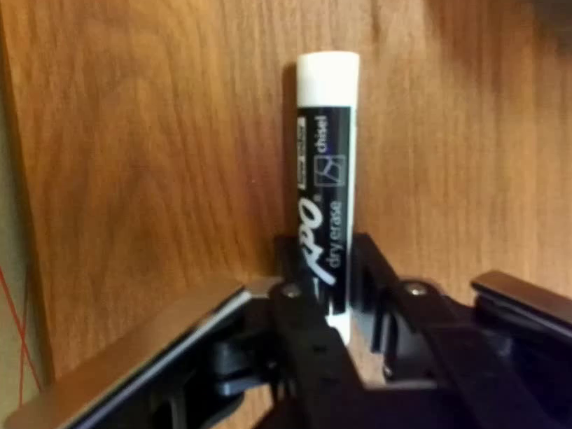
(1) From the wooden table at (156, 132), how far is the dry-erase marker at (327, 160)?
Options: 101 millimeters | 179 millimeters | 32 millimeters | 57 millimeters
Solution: 57 millimeters
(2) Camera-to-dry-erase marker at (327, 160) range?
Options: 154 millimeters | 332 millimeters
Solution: 154 millimeters
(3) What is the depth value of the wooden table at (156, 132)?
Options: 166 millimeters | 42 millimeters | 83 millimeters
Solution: 166 millimeters
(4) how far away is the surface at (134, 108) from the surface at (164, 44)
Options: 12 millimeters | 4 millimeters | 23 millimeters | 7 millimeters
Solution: 23 millimeters
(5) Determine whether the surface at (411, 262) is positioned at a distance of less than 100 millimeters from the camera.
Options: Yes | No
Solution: No
